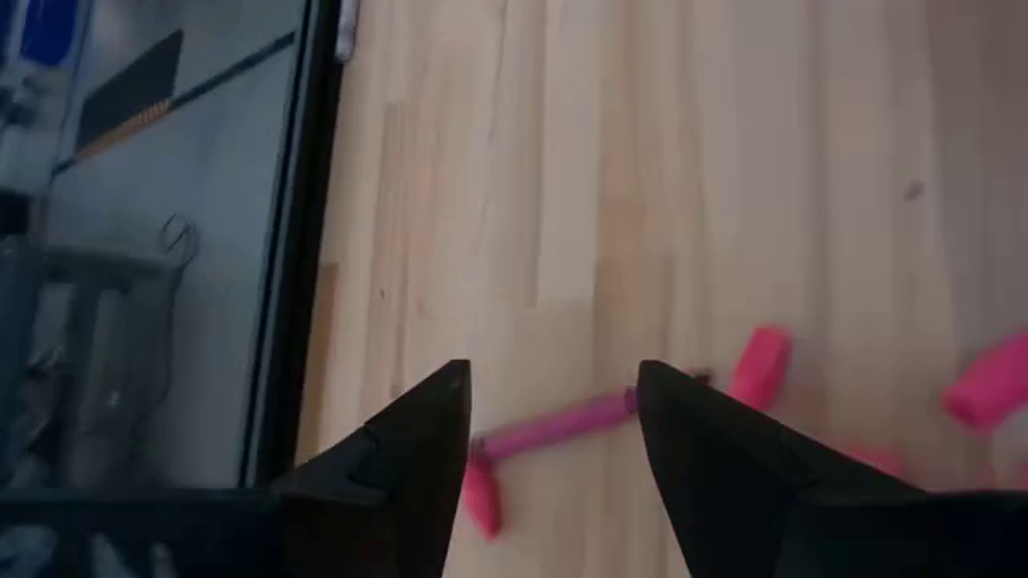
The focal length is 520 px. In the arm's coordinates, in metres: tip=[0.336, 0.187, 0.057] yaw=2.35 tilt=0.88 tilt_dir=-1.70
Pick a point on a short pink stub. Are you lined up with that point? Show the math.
Short pink stub: pixel (758, 365)
Where the gripper would land if lowered vertically: (667, 405)
Error right in the picture ~ 0.028 m
Error up in the picture ~ 0.008 m
Picture right, in the arm's axes = (cos(yaw), sin(yaw)) = (cos(2.35), sin(2.35)) = (-0.703, 0.711)
Picture up, in the arm's axes = (-sin(yaw), cos(yaw)) = (-0.711, -0.703)
Move = error right * picture right + error up * picture up = 0.028 * (-0.703, 0.711) + 0.008 * (-0.711, -0.703) = (-0.025, 0.014) m
Target = tip + move = (0.336, 0.187) + (-0.025, 0.014) = (0.311, 0.201) m
Distance to move = sqrt((-0.025)**2 + 0.014**2) = 0.029 m
Lined up (within 0.02 m)? 0.029 >= 0.02, so no
